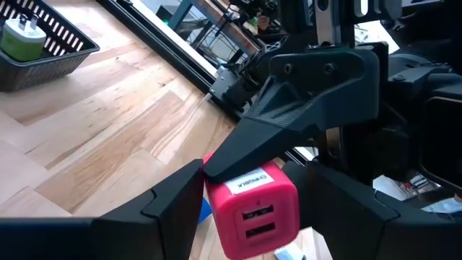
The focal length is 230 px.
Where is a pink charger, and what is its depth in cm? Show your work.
Pixel: (252, 209)
Edge pixels: (215, 223), (298, 198)
Apparent size = sqrt((298 - 215)**2 + (223 - 198)**2) = 87 px
Actual size ~ 3.3 cm
Depth = focal length * actual size / apparent size = 230 * 3.3 / 87 = 8.7 cm
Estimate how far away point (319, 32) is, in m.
0.12
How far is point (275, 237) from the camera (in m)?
0.09
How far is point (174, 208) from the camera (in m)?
0.07
